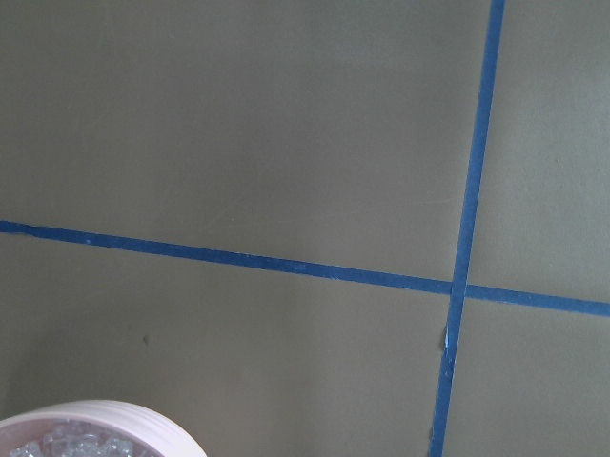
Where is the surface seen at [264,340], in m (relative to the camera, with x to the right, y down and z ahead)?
(-0.032, 0.088, 0.341)

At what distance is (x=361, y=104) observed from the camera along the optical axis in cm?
33.7

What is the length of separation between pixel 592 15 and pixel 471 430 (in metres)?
0.325

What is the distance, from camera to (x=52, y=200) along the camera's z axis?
35.1 cm

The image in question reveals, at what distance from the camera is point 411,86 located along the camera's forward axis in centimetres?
33.5

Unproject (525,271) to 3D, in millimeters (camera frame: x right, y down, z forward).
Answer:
(164, 34, 330)

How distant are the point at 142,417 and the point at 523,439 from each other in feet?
0.901

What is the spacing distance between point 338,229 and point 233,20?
183 mm

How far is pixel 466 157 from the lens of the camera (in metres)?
0.332

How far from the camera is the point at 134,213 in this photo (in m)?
0.347

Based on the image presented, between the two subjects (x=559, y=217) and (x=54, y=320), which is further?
(x=54, y=320)

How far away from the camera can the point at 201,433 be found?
0.343 metres

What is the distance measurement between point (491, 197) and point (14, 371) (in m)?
0.399

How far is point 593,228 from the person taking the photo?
0.327 m

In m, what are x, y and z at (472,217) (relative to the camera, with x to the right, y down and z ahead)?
(0.125, -0.007, 0.332)

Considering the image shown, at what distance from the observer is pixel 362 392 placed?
33.7 cm

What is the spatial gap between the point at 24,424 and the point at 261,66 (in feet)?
0.942

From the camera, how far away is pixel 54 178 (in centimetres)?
35.1

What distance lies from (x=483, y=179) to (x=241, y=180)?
184mm
